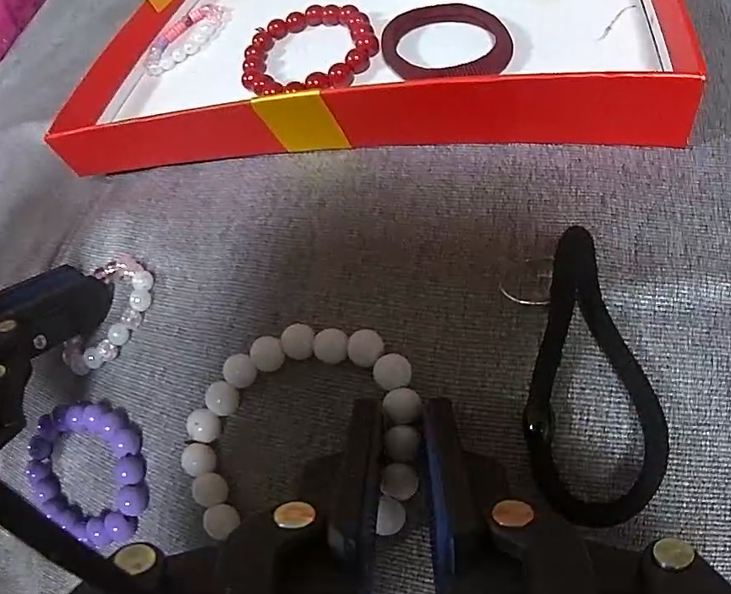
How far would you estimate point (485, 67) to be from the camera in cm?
16.4

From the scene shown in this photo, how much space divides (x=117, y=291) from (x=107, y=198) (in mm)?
60

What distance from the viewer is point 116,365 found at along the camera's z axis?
0.538ft

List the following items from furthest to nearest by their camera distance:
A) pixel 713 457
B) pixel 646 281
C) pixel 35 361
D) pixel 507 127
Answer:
pixel 35 361 > pixel 507 127 > pixel 646 281 > pixel 713 457

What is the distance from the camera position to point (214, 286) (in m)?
0.165

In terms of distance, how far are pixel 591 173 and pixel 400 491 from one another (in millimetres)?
104

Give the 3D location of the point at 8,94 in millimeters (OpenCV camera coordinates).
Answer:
(-306, -167, 340)

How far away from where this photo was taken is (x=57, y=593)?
0.133m

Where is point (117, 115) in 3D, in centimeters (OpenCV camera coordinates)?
(-12.9, -9.2, 23.4)

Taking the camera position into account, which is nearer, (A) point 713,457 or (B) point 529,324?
(A) point 713,457

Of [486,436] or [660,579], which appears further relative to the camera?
[486,436]

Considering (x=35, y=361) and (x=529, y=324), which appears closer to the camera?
(x=529, y=324)

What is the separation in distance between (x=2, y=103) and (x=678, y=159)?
18.18 inches

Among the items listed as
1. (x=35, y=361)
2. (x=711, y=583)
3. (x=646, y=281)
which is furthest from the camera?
(x=35, y=361)

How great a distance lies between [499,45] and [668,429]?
0.457 ft

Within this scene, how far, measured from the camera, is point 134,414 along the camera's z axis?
15.2 centimetres

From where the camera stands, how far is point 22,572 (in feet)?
0.464

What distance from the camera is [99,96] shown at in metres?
0.230

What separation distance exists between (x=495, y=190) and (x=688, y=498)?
0.101 metres

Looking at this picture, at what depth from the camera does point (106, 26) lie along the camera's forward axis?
32.8cm

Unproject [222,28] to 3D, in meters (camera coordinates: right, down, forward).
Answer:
(-0.079, -0.143, 0.245)

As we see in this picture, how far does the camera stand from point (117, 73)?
0.786ft

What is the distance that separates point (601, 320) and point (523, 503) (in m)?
0.058
